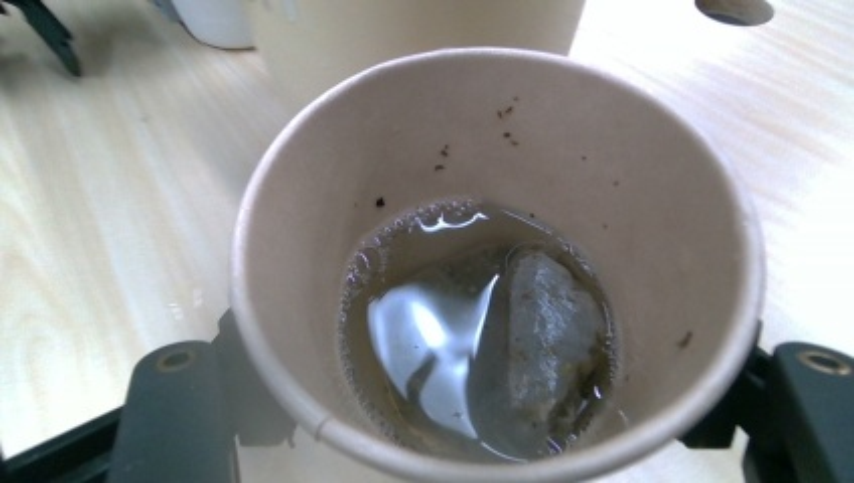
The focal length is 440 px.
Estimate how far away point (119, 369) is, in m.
0.168
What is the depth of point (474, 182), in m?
0.136
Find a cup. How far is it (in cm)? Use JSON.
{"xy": [621, 178], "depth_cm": 9.8}
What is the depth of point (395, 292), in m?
0.133
